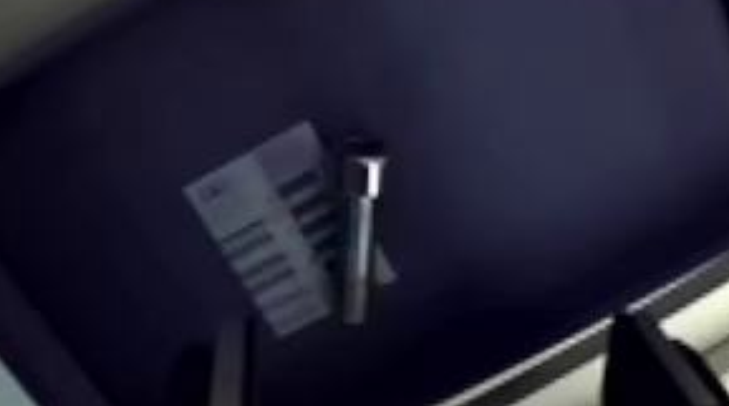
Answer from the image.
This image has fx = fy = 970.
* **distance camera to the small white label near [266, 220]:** 24.5 cm.
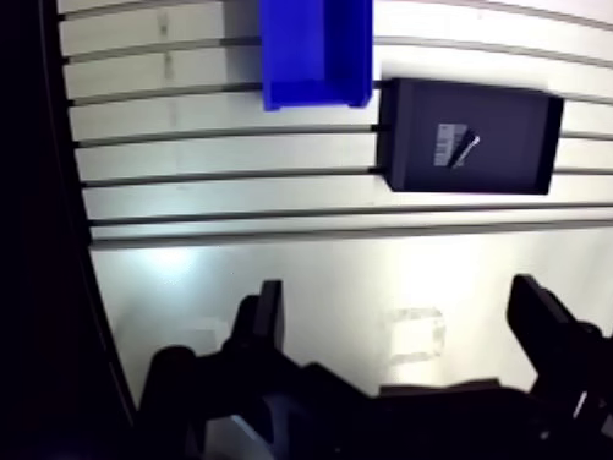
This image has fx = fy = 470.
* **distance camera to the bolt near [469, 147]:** 51.4 cm.
